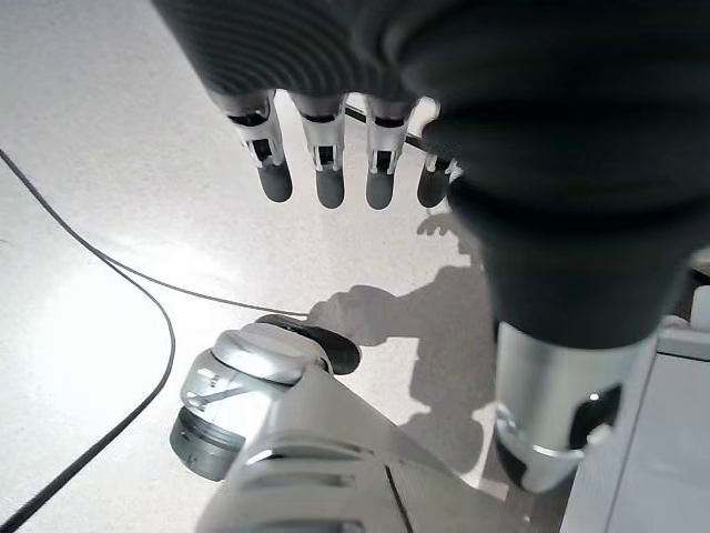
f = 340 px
Q: Give the 3D distance separating point (155, 361) and point (27, 388).
A: 19.5 centimetres.
Q: Estimate the distance between the camera and point (27, 388).
A: 54.8 centimetres.
Q: Say which is more distant from the camera: point (434, 218) or point (155, 361).
A: Point (434, 218).
Q: For this image, determine the depth of point (90, 478).
A: 55.4 centimetres.
